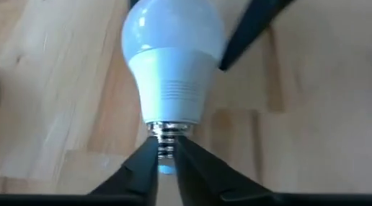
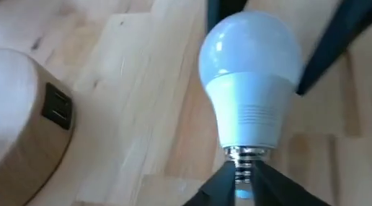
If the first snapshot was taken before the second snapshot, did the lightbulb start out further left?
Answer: yes
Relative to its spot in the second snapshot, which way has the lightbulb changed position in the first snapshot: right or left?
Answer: left
